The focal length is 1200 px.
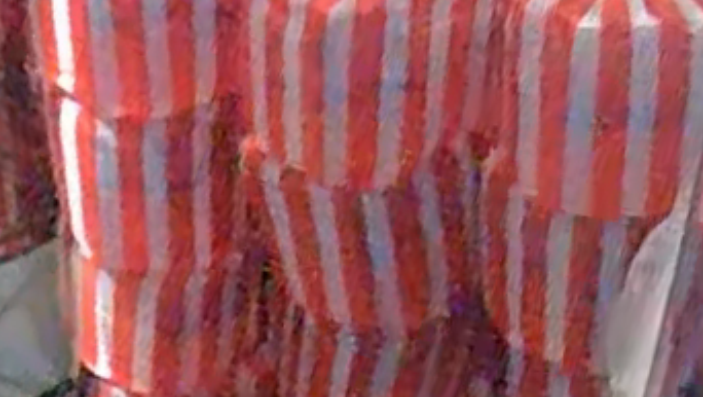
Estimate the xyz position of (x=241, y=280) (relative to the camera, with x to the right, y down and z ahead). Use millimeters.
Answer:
(-130, 98, 1449)

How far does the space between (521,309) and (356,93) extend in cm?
31.9

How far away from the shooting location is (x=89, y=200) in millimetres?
1452

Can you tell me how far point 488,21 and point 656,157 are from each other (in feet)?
0.727

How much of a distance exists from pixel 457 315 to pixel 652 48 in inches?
16.39

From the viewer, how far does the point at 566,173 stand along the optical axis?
4.168ft

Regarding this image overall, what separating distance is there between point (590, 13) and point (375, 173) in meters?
0.316

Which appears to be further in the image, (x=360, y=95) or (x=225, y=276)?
(x=225, y=276)

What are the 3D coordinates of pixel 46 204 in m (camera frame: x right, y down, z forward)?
(-0.388, 0.008, 1.577)

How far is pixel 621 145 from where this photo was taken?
1220 mm

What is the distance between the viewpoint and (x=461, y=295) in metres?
1.394

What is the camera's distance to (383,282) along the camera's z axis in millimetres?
1402

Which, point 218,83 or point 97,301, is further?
point 97,301

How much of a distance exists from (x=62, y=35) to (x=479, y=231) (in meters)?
0.516

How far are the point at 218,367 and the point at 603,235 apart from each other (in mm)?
511

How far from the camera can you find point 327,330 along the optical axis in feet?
4.724

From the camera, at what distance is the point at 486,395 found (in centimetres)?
140.9

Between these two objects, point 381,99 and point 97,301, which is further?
point 97,301

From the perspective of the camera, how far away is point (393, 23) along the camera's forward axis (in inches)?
49.56

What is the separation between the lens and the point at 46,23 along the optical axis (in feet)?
4.528

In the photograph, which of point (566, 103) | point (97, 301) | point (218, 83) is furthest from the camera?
point (97, 301)

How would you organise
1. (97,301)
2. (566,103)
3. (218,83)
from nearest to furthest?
(566,103)
(218,83)
(97,301)

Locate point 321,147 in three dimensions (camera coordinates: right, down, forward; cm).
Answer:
(-3.2, -5.6, 132.5)
